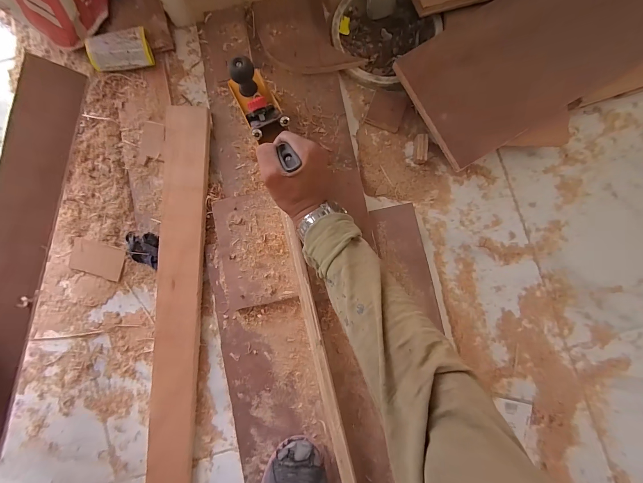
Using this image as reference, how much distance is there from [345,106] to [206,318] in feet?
1.527

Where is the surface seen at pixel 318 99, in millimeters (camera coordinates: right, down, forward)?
(-5, -258, 517)

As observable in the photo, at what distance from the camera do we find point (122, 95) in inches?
21.13

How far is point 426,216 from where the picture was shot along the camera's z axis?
52.0cm

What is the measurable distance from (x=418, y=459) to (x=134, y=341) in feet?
1.660

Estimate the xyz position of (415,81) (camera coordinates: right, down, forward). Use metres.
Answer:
(0.154, -0.263, 0.469)

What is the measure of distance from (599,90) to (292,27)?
0.549 meters

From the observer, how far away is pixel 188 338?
1.562 ft

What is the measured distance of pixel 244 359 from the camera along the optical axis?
48.6cm

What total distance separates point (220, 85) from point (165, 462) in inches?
25.83

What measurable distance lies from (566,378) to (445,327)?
0.732ft

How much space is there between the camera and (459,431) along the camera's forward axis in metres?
0.210

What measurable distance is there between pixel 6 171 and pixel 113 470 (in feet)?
1.659

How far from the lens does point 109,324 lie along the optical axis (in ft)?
1.681

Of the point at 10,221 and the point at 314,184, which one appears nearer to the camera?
the point at 314,184

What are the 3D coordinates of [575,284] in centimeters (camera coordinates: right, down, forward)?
(44.9, 7.6, 50.4)

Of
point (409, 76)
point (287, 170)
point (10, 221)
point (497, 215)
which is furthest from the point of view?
point (497, 215)

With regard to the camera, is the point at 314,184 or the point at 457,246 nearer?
the point at 314,184

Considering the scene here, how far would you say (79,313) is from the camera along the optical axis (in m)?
0.521

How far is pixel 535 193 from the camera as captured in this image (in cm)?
51.9

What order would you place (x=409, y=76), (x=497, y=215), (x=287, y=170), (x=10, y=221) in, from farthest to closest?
1. (x=497, y=215)
2. (x=409, y=76)
3. (x=10, y=221)
4. (x=287, y=170)

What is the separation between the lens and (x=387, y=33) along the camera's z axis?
1.727ft

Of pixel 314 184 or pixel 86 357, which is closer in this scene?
pixel 314 184
